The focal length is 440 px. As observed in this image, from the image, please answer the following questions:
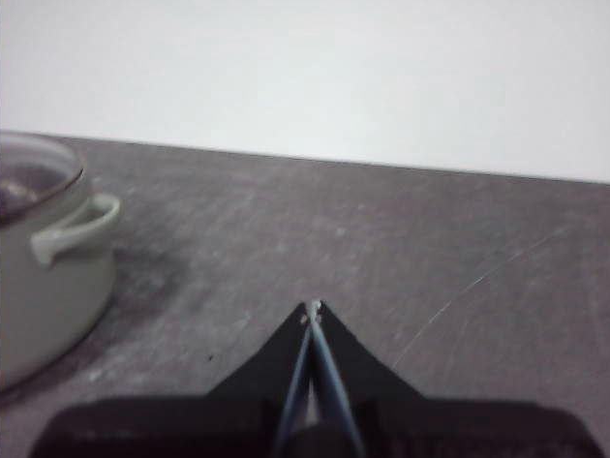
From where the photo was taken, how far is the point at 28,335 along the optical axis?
0.305 metres

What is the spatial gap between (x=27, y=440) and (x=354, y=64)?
2.178 feet

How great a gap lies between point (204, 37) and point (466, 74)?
17.63 inches

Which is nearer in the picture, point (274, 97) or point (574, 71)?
point (574, 71)

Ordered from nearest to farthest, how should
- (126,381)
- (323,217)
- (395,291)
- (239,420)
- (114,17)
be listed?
(239,420) < (126,381) < (395,291) < (323,217) < (114,17)

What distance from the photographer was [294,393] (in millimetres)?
93

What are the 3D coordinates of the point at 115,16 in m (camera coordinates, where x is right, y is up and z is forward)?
(-0.338, 0.379, 0.788)

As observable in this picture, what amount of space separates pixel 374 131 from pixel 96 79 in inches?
21.45

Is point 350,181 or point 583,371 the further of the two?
point 350,181

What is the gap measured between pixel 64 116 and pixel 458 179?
2.590 feet

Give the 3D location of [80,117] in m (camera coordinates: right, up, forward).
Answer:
(-0.458, 0.228, 0.906)

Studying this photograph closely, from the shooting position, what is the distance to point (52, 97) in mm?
897

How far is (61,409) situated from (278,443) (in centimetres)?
30.6

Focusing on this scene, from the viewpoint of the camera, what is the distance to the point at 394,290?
44.5 centimetres

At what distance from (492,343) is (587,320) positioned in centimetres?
10.4

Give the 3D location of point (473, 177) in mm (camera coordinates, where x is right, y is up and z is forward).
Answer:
(286, 87, 735)

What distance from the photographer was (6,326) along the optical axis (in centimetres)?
29.0

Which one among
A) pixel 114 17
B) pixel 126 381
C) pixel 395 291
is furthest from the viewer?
pixel 114 17

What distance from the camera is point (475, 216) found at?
1.971ft

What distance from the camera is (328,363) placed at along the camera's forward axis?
9.3cm

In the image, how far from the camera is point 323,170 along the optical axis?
0.757m

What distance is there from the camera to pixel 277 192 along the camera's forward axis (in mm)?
670

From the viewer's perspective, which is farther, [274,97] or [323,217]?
[274,97]
